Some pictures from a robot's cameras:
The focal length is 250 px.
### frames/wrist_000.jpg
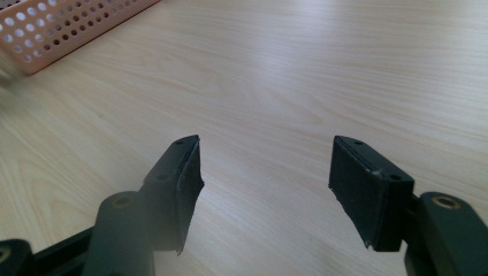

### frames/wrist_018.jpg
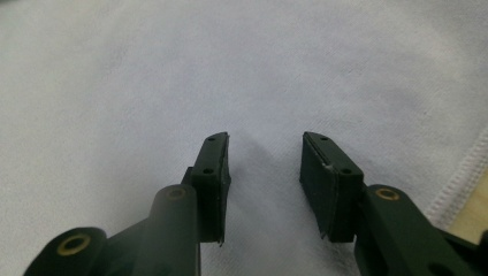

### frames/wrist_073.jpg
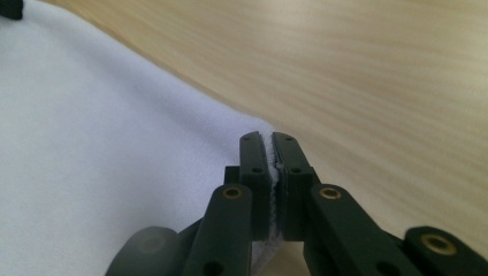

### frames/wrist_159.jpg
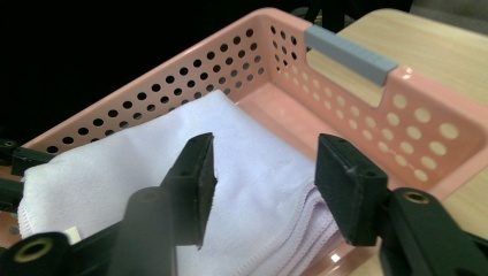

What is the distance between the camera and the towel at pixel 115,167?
About 189 mm

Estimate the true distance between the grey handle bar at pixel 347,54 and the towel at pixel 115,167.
About 189 mm

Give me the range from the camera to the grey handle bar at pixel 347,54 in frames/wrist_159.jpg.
About 175 mm

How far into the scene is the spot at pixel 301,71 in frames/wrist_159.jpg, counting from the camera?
About 236 mm

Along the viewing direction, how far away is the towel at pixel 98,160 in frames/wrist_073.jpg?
About 159 mm

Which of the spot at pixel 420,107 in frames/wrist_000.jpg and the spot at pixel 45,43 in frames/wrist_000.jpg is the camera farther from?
The spot at pixel 45,43 in frames/wrist_000.jpg

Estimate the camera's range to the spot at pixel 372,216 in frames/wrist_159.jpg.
About 73 mm

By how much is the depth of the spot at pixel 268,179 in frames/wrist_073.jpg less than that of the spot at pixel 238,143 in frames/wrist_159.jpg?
137 mm

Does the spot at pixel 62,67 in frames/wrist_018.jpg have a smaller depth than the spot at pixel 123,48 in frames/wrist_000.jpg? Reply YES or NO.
YES

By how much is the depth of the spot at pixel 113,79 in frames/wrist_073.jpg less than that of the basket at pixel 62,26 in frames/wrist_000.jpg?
187 mm

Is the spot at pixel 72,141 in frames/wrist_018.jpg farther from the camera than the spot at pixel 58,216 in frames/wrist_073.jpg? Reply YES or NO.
YES

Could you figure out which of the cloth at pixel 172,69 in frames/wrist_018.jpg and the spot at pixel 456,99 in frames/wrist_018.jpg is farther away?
The cloth at pixel 172,69 in frames/wrist_018.jpg

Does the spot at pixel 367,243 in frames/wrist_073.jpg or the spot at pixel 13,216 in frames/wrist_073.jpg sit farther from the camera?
The spot at pixel 13,216 in frames/wrist_073.jpg

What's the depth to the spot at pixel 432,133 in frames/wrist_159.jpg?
About 143 mm

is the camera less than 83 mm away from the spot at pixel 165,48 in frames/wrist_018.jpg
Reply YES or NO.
NO

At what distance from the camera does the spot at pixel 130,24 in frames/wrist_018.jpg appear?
About 213 mm

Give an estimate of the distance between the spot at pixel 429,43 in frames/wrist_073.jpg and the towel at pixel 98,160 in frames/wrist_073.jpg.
About 225 mm

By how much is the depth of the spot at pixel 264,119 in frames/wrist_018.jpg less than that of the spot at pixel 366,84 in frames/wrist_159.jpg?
104 mm

